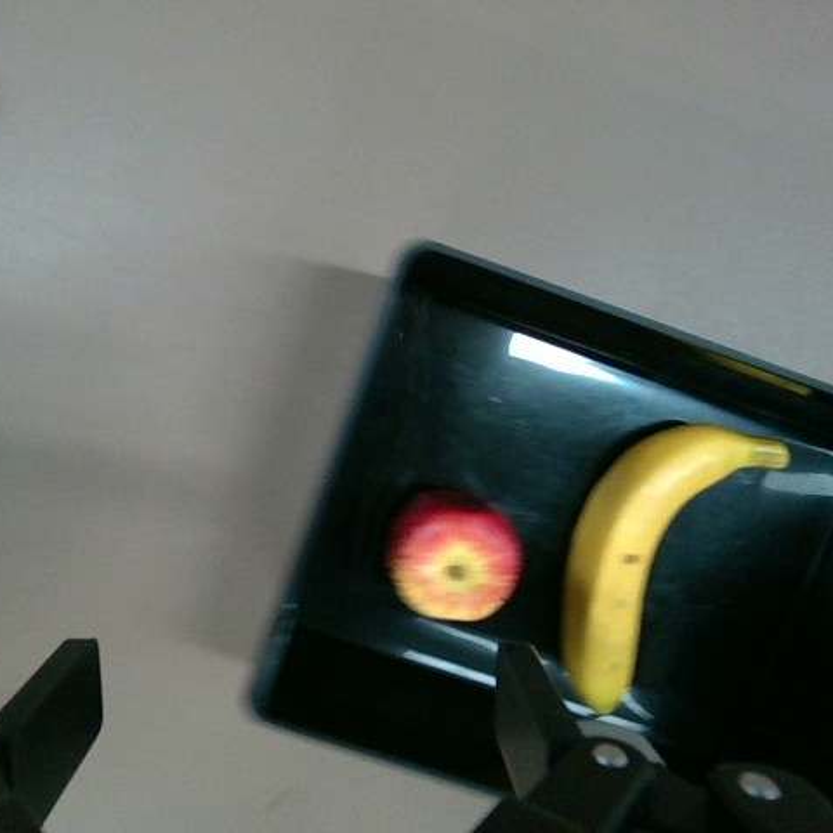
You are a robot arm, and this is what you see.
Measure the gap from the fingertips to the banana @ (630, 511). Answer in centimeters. about 26.8 cm
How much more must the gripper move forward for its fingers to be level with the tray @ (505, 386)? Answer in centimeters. about 24.0 cm
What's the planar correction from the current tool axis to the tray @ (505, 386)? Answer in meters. 0.108 m to the right; 0.064 m up
